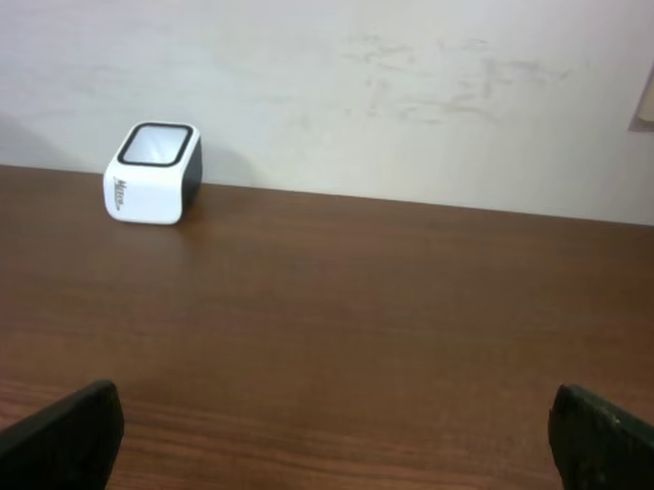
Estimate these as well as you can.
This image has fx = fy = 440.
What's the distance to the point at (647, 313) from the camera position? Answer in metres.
0.425 m or so.
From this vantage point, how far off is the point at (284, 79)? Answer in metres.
The depth is 0.565 m.
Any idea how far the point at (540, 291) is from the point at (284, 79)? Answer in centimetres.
Around 39.5 cm, point to point.
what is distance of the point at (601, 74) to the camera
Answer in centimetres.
I'd estimate 52.0 cm.
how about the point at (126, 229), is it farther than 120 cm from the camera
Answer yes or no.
no
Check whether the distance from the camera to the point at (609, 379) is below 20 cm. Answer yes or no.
no
